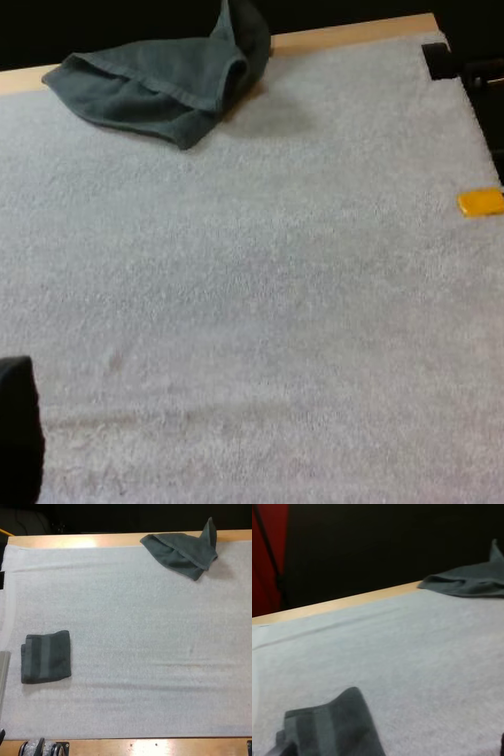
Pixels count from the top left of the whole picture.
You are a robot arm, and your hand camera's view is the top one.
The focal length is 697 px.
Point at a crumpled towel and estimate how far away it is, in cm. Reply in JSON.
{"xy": [165, 80], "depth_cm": 70.0}
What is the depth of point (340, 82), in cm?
69.5
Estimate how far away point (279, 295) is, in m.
0.51
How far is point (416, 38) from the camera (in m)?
0.74
